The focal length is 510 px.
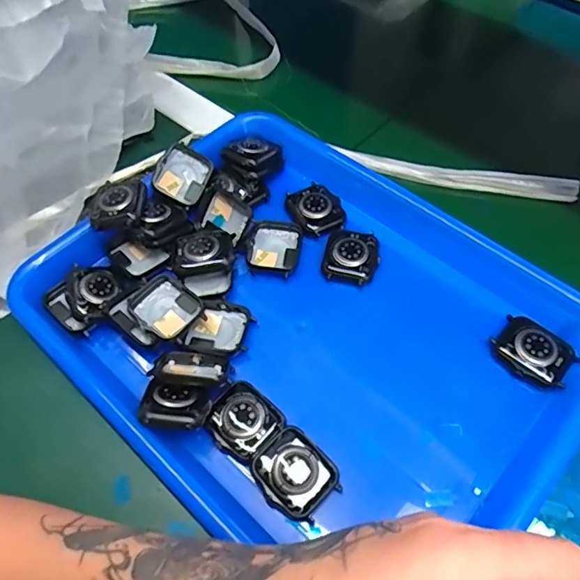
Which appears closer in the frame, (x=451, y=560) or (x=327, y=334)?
(x=451, y=560)

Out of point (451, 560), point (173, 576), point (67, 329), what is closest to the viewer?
point (451, 560)

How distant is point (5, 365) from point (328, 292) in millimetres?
228

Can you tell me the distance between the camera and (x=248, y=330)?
33.4 centimetres

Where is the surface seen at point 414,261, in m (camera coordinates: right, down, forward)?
(0.089, -0.021, 0.366)

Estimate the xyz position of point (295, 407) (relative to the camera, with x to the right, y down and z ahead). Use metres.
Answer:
(0.003, 0.072, 0.311)

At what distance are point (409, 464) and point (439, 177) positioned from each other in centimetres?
23.6

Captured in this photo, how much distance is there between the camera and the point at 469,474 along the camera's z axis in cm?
28.8

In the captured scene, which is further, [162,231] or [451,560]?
[162,231]

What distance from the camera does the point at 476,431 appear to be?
30.1cm

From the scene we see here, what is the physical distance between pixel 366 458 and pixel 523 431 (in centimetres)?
9.4

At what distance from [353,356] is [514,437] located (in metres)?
0.11

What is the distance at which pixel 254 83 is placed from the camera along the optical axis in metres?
0.51

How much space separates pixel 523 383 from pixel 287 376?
146 mm

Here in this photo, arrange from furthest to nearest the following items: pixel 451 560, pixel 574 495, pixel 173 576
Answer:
pixel 574 495 → pixel 173 576 → pixel 451 560

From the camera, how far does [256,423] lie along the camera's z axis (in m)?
0.30

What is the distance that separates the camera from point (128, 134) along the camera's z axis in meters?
0.42

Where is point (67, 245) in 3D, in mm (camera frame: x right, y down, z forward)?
(-156, -31, 358)

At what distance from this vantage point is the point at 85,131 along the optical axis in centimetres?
38.1

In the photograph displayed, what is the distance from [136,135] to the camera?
0.43 meters

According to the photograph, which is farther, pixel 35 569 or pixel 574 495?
pixel 574 495

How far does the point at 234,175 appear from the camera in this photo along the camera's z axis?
1.291 feet
